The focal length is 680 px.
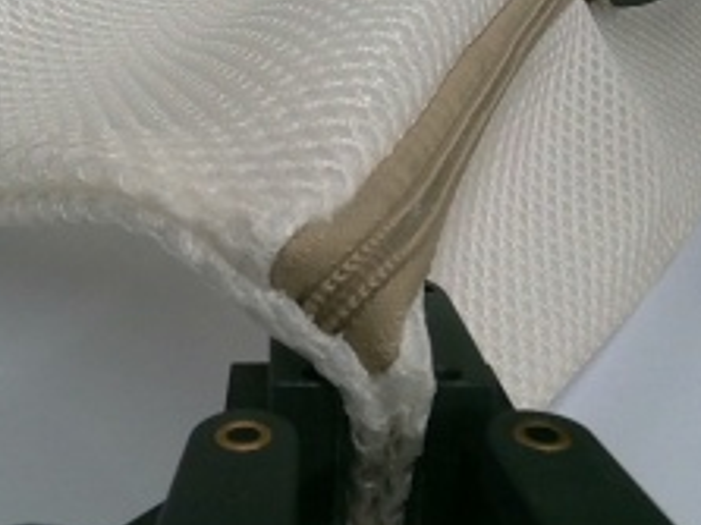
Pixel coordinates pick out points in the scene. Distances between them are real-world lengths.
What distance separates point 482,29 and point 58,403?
0.367 feet

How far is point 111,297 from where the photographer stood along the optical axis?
13.2cm

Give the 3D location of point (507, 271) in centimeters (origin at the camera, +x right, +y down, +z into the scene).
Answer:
(3.3, 0.2, 15.1)

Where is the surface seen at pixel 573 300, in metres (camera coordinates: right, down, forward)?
(0.051, 0.009, 0.162)

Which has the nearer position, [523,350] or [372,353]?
[372,353]

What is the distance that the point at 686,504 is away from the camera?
0.15 metres

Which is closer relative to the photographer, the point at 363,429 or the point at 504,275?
the point at 363,429

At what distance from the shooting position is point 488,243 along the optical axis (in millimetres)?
152

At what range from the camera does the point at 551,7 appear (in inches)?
6.66

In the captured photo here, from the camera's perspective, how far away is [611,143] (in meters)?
0.18

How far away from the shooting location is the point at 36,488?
10.8cm

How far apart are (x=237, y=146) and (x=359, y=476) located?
0.04 m

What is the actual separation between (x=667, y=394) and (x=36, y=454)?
0.461 feet

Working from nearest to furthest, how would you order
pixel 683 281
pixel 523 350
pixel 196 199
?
pixel 196 199 < pixel 523 350 < pixel 683 281

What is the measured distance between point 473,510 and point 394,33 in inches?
3.34

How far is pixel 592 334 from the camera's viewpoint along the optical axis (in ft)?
0.53

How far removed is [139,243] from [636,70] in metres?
0.15

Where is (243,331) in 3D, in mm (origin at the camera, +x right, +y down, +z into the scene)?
(-21, 13, 129)

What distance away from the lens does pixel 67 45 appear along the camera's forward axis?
0.14 m

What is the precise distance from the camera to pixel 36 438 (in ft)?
0.37

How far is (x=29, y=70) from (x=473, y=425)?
0.11 metres

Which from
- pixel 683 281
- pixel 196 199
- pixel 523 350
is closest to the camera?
pixel 196 199
